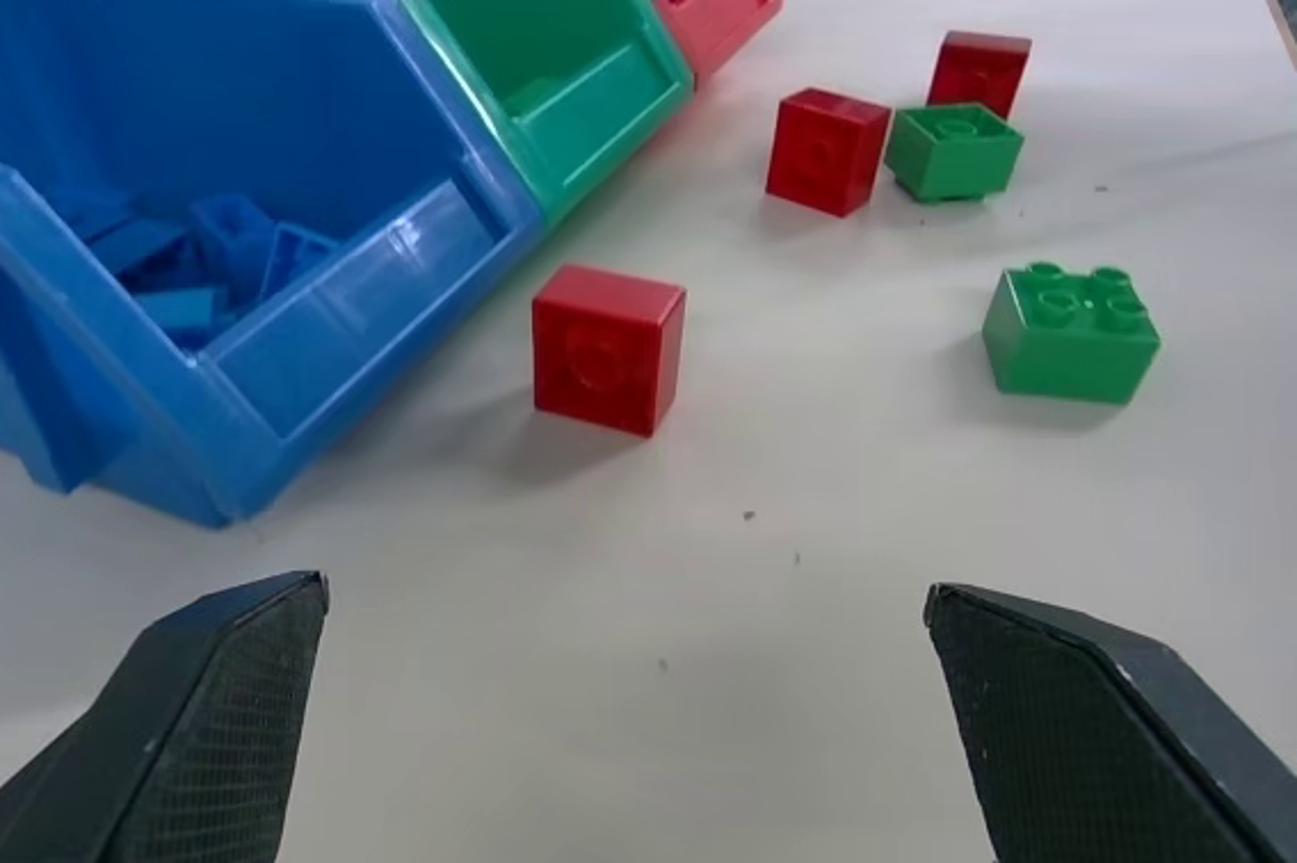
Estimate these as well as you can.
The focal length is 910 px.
**Exceeds 2 centimetres in width: the green block near <1072, 336>? Reply YES or NO.**
YES.

**Exceeds 6.8 centimetres in width: the red block near <603, 329>? Reply YES or NO.**
NO.

**How far off is the green block near <1072, 336> from the red block near <603, 329>? (Unit: cm)**
11.6 centimetres.

